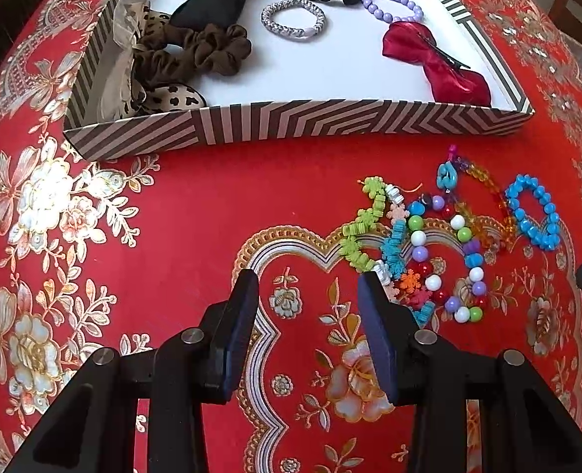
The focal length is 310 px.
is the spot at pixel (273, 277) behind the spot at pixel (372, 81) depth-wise No
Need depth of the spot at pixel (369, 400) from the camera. 14.3 centimetres
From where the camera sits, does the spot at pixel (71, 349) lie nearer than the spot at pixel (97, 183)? Yes
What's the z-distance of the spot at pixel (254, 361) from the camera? 14.4 centimetres
